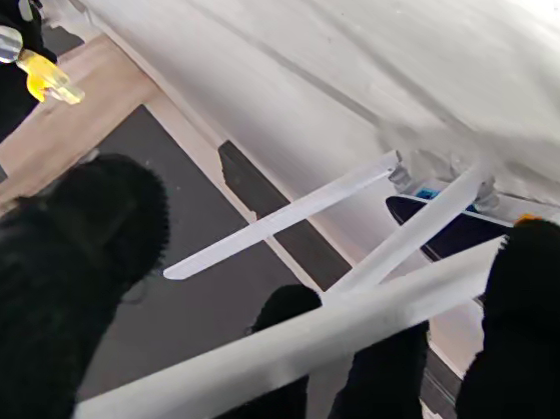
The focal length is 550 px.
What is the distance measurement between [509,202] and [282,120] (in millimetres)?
248

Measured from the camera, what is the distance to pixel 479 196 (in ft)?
0.897

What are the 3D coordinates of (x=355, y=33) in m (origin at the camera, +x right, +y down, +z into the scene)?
(0.038, -0.087, 0.272)

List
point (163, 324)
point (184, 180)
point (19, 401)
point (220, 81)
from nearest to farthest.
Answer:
point (19, 401), point (220, 81), point (163, 324), point (184, 180)

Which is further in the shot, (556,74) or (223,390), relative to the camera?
(556,74)

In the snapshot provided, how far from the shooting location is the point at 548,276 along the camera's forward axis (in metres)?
0.109

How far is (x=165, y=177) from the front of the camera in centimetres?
81.8

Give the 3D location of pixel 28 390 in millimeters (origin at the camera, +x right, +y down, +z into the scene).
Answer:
(-26, 19, 58)

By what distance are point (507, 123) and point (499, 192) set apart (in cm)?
5.4

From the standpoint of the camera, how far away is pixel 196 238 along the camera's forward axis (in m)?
0.766

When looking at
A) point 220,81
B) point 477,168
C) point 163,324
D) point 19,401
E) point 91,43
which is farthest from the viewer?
point 91,43

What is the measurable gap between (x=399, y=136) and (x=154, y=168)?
22.52 inches

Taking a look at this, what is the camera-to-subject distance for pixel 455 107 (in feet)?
0.816

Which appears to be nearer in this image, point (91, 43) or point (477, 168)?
point (477, 168)

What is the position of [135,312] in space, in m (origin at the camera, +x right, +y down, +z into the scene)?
(-0.189, 0.136, 0.729)

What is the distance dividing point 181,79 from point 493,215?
1.578ft

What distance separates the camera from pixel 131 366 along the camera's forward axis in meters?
0.696

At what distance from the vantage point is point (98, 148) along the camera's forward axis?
867 mm

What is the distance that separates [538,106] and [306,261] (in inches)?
20.38

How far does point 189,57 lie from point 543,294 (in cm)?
51.5

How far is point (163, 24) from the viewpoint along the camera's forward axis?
21.66 inches

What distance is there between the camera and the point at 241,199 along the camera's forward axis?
2.538 feet

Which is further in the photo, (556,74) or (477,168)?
(477,168)
